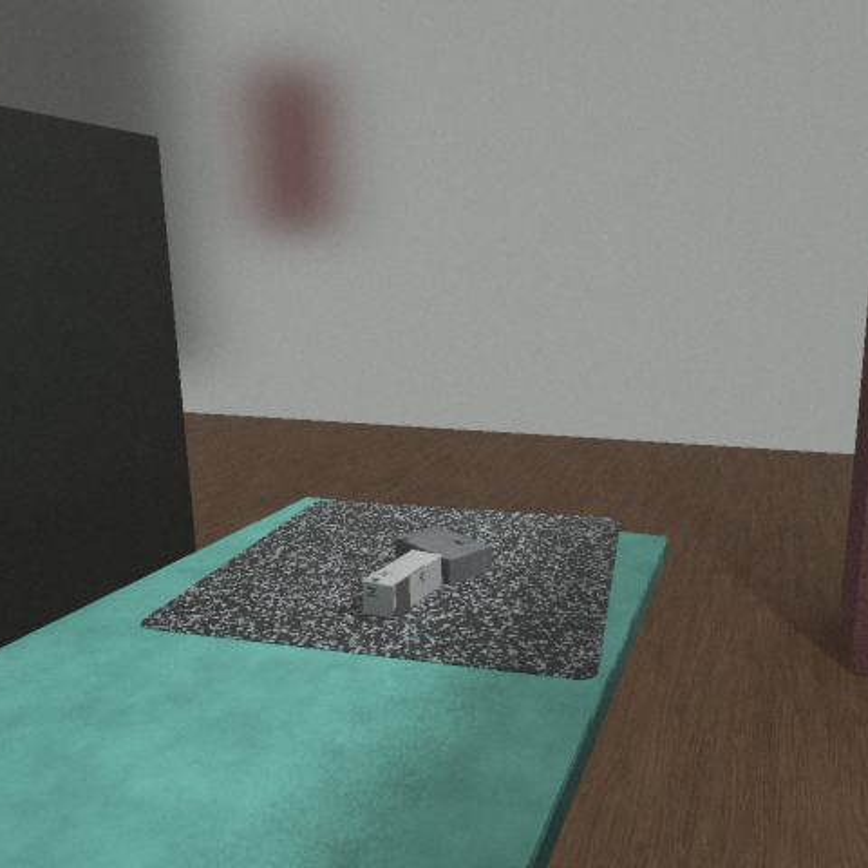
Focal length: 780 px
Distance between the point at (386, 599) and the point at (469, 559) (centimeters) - 12.0 centimetres
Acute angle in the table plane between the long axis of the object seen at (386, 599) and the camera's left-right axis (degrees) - 60°
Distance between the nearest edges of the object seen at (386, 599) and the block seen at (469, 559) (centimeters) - 0.6 centimetres
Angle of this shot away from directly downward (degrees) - 78°
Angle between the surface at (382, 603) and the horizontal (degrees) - 90°
